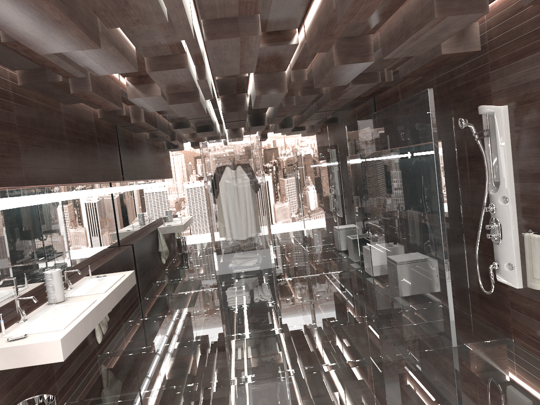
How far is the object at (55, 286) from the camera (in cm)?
363.2
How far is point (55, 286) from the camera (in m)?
3.565
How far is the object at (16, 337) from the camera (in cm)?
279.2
